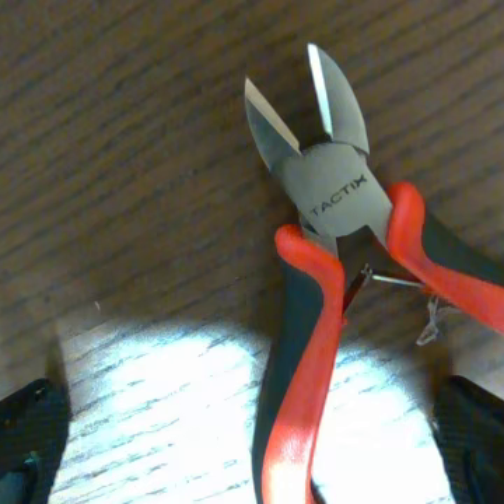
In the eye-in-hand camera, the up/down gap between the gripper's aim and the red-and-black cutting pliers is 4.9 centimeters up.
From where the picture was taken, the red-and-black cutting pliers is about 7.2 centimeters away.
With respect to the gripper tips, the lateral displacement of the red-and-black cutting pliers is 1.5 centimeters right.
